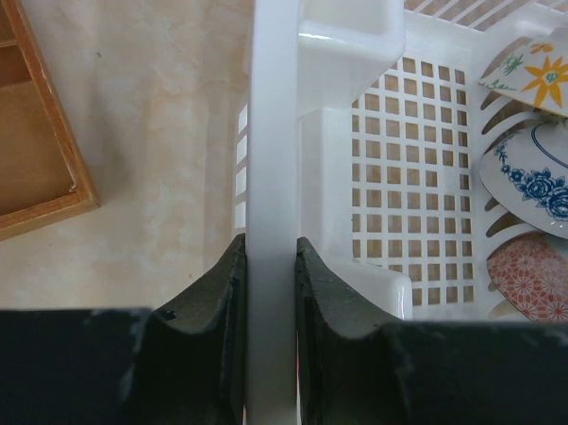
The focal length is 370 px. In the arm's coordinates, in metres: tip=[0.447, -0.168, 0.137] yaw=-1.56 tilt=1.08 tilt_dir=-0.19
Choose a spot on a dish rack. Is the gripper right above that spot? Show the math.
Dish rack: pixel (424, 218)
Where the gripper would land: (216, 253)
Error right in the picture ≈ 0.171 m
Error up in the picture ≈ 0.030 m
Picture right, in the arm's axes = (cos(yaw), sin(yaw)) = (cos(-1.56), sin(-1.56)) = (0.011, -1.000)
Picture up, in the arm's axes = (-sin(yaw), cos(yaw)) = (1.000, 0.011)
Move = error right × picture right + error up × picture up = 0.171 × (0.011, -1.000) + 0.030 × (1.000, 0.011) = (0.032, -0.171) m
Goal = tip + move = (0.447, -0.168) + (0.032, -0.171) = (0.479, -0.339) m
Length of the move = √(0.032² + (-0.171)²) = 0.174 m
Lined up (within 0.02 m)? 0.174 ≥ 0.02, so no
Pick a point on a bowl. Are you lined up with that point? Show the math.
Bowl: pixel (525, 170)
Where the gripper would land: (216, 253)
Error right in the picture ≈ 0.223 m
Error up in the picture ≈ 0.064 m
Picture right, in the arm's axes = (cos(yaw), sin(yaw)) = (cos(-1.56), sin(-1.56)) = (0.011, -1.000)
Picture up, in the arm's axes = (-sin(yaw), cos(yaw)) = (1.000, 0.011)
Move = error right × picture right + error up × picture up = 0.223 × (0.011, -1.000) + 0.064 × (1.000, 0.011) = (0.066, -0.222) m
Goal = tip + move = (0.447, -0.168) + (0.066, -0.222) = (0.513, -0.390) m
Length of the move = √(0.066² + (-0.222)²) = 0.232 m
Lined up (within 0.02 m)? 0.232 ≥ 0.02, so no
